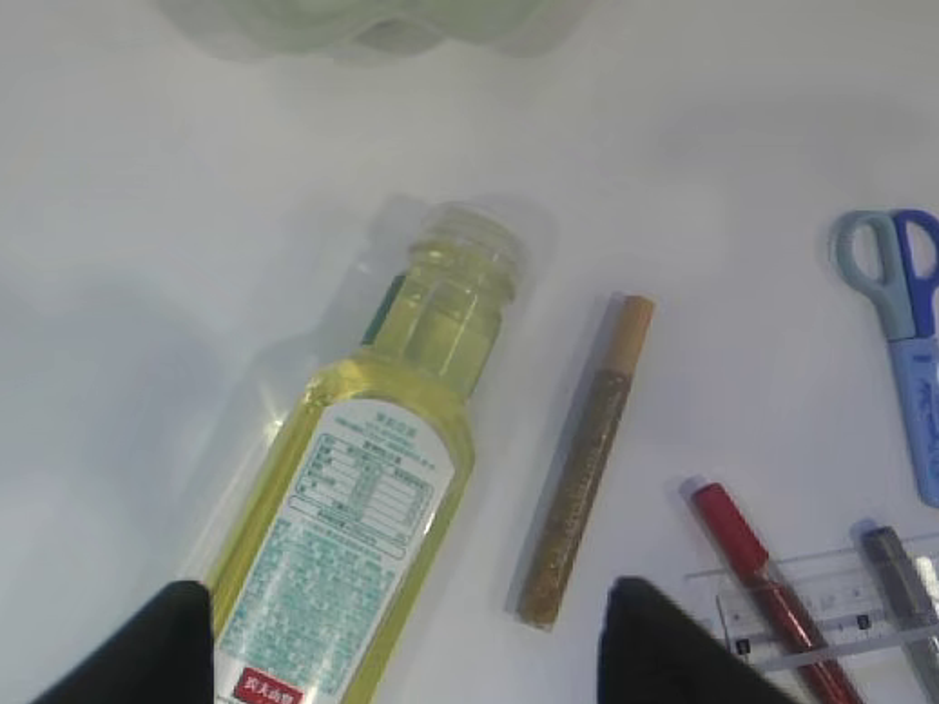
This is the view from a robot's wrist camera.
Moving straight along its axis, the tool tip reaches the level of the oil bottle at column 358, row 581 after 121 mm.
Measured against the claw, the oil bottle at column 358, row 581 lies left.
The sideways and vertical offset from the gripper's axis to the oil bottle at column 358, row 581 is 13 mm to the left and 67 mm down.
